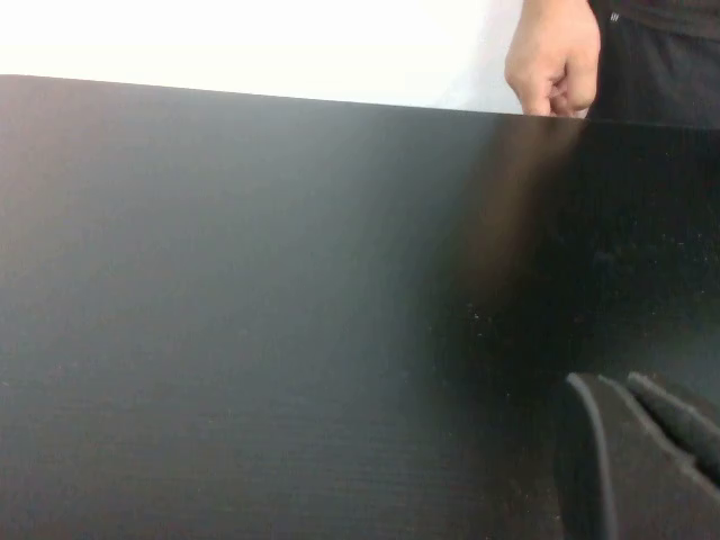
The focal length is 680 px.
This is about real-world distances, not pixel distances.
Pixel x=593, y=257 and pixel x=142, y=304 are 253 millimeters apart.
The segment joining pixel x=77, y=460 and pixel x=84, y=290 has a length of 120 millimeters.
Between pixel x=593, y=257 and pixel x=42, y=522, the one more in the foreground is pixel x=42, y=522.
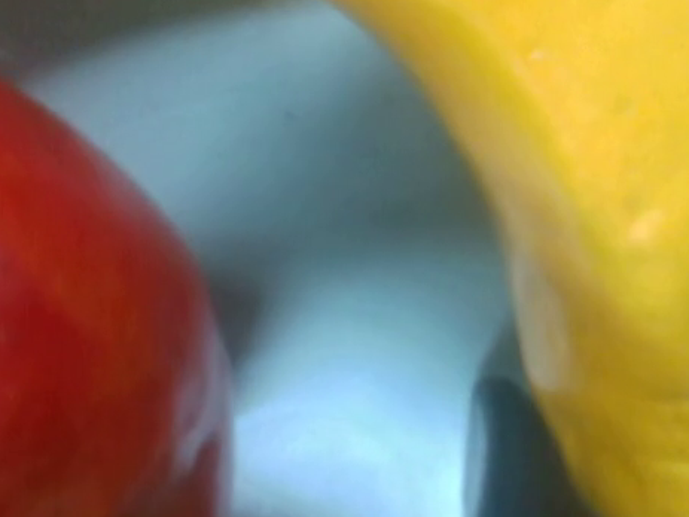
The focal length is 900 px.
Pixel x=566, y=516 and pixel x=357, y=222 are 55 millimeters apart.
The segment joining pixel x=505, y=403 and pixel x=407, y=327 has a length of 24 millimeters.
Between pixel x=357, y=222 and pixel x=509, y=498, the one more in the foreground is pixel x=509, y=498.
